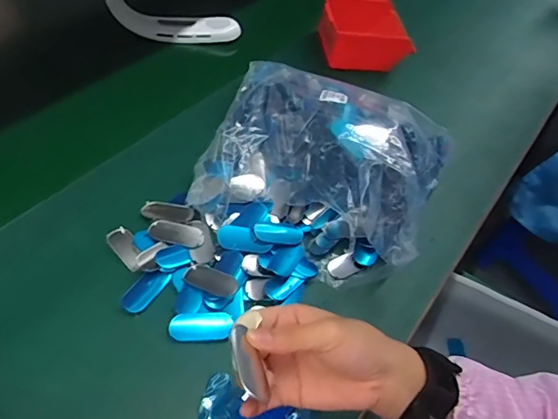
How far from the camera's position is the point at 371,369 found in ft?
1.099

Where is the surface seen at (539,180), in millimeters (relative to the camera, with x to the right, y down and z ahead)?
(581, -65, 1058)

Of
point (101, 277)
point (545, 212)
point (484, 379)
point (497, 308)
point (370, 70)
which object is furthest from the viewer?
point (545, 212)

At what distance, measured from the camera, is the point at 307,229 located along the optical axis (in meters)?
0.532

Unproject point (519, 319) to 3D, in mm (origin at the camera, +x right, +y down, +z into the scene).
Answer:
(329, 151, 652)

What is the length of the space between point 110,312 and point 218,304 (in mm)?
99

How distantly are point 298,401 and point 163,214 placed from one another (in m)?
0.254

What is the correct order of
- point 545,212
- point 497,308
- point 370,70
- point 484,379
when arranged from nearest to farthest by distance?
point 484,379 → point 497,308 → point 370,70 → point 545,212

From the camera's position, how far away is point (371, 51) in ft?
2.332

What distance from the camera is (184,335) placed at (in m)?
0.441

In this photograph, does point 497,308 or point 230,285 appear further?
point 497,308

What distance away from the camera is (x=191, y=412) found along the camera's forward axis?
0.428m

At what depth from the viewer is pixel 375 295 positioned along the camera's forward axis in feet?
1.664

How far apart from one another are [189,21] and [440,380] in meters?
0.641

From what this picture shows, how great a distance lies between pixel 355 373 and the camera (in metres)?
0.336

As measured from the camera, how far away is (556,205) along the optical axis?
3.518ft

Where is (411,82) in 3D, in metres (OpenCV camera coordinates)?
(0.201, -0.194, 0.723)

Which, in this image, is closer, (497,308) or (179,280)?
(179,280)

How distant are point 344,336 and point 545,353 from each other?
0.523 metres

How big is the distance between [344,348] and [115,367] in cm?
22.4

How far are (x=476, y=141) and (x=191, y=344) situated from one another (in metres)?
0.431

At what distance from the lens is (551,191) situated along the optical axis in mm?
1059

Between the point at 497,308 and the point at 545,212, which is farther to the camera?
the point at 545,212
